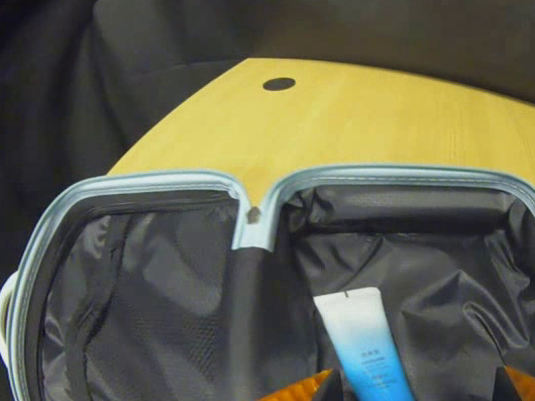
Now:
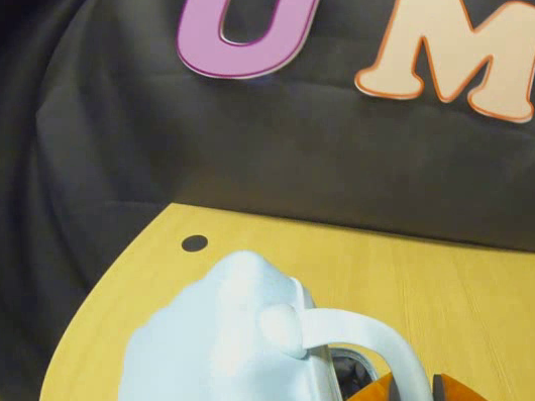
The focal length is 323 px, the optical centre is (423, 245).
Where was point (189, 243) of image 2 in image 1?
[272, 84]
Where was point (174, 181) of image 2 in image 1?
[256, 36]
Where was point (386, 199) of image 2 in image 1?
[508, 61]
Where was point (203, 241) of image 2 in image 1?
[289, 82]
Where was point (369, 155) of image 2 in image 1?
[499, 11]
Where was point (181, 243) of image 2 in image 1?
[262, 85]
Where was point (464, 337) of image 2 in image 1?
out of view
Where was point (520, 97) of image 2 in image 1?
out of view
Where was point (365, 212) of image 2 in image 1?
[484, 72]
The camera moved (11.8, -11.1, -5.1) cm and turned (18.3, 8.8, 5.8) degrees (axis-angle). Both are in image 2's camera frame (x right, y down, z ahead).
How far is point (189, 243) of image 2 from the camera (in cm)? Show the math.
Match in image 1: (272, 84)
Lens distortion: too large to triangulate
Estimated depth ≈ 51.1 cm
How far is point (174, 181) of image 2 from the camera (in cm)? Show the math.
Match in image 1: (256, 36)
Lens distortion: too large to triangulate
Estimated depth ≈ 51.4 cm
